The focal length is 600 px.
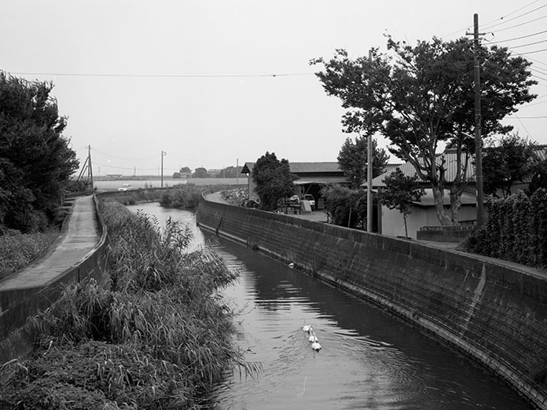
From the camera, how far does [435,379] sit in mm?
14370

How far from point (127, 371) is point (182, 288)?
650 centimetres

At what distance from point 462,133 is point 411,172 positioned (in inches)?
455

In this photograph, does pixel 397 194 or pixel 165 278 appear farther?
pixel 397 194

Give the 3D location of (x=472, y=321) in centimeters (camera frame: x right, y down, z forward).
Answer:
(538, 315, 1646)

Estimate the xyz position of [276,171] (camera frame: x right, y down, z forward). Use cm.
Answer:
(24, -293, 5279)

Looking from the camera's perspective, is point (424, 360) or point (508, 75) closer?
point (424, 360)

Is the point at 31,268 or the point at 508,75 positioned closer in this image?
the point at 31,268

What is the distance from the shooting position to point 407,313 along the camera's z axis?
66.3 feet

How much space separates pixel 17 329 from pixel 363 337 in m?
10.6

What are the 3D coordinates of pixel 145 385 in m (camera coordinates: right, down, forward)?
(-2.14, 3.02, 10.05)

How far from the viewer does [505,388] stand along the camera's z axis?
13.5 m

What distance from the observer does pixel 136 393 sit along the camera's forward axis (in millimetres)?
9717

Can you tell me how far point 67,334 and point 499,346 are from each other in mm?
9985

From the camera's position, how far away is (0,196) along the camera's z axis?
22.5m

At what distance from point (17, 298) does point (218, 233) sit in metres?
39.8

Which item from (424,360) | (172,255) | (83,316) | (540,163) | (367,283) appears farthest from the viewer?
(540,163)

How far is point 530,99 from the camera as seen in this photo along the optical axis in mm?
28290

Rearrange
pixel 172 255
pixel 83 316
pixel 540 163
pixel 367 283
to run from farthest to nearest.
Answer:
pixel 540 163, pixel 367 283, pixel 172 255, pixel 83 316

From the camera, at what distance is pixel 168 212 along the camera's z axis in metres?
74.3

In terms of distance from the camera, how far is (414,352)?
54.3 feet

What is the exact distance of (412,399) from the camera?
13087 mm

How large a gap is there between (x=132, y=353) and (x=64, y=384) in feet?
6.60
